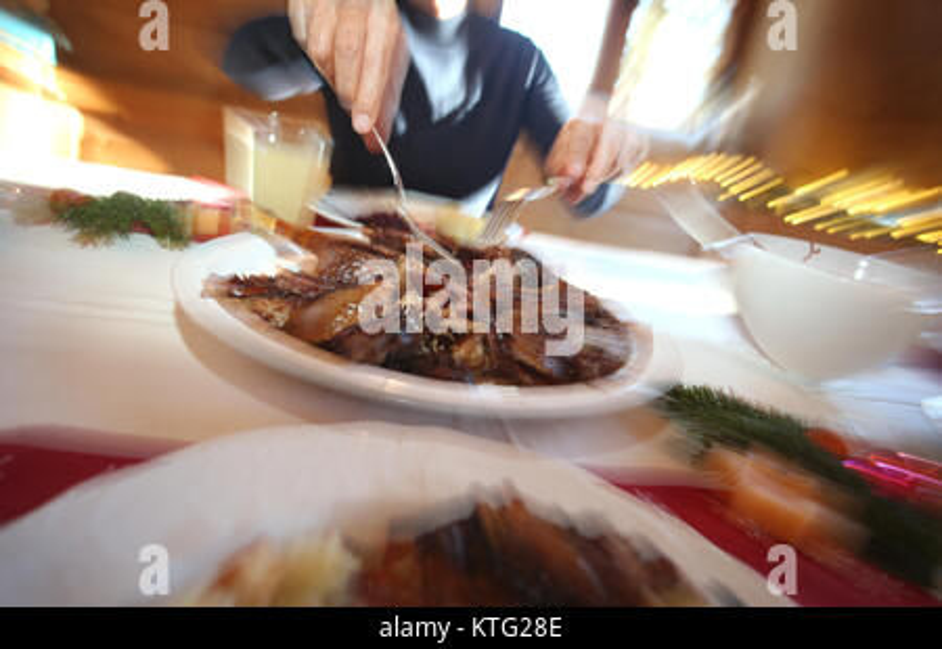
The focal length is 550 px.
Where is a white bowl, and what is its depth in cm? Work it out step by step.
Position in the image: (825, 304)
Edge pixels: (733, 283), (922, 327)
Span in the image = √((922 - 733)² + (327 - 283)²) = 194 px
Actual span ≈ 15.1 cm
Depth = focal length · actual span / span in the image = 550 · 15.1 / 194 = 42.8 cm
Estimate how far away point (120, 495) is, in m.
0.208
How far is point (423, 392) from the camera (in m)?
0.274
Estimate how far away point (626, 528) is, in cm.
23.3
